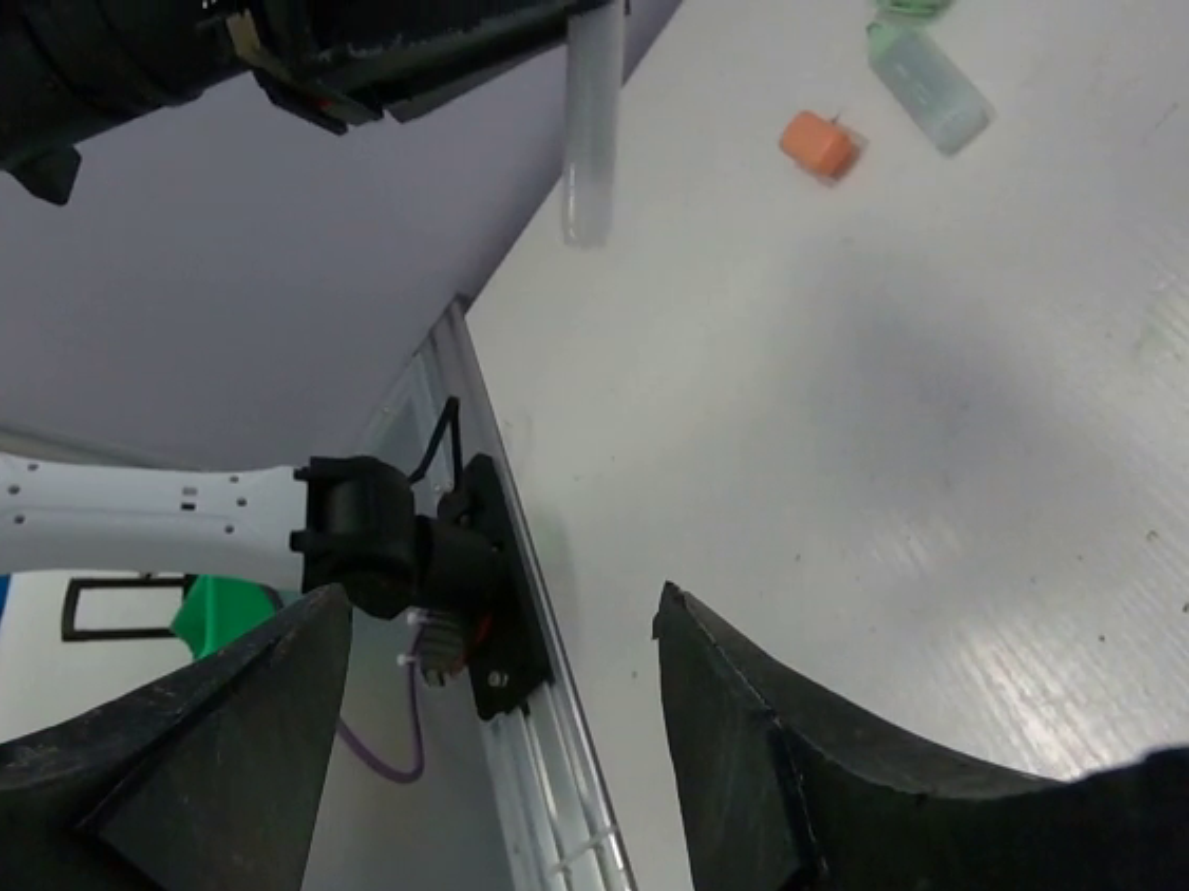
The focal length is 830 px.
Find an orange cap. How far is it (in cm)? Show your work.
Location: (816, 142)
Endpoints: (786, 129), (852, 162)
Size in pixels = sqrt((852 - 786)^2 + (162 - 129)^2) = 74 px
Actual size: about 4.0 cm
Depth = focal length * actual size / size in pixels = 830 * 4.0 / 74 = 44.9 cm
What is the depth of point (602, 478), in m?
0.530
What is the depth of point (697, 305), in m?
0.497
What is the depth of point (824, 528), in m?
0.386
